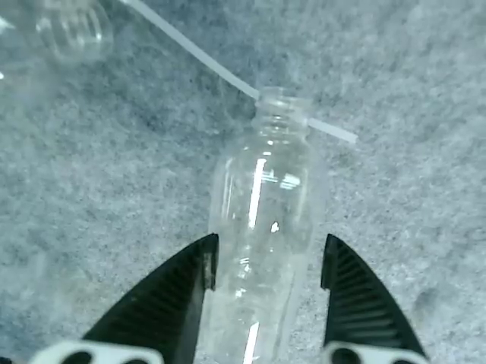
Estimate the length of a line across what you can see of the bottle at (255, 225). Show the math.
True span ≈ 4.5 cm
Opposite edges: (209, 222), (311, 230)
Span in pixels = √((311 − 209)² + (230 − 222)²) = 102 px
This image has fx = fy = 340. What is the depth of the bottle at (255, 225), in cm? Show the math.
Distance = focal length × true span / span in pixels = 340 × 4.5 / 102 = 15.0 cm
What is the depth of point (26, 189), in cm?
15.6
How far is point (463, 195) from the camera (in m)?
0.148
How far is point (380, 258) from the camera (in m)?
0.164
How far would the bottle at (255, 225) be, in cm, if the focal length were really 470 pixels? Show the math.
Distance = focal length × true span / span in pixels = 470 × 4.5 / 102 = 20.7 cm
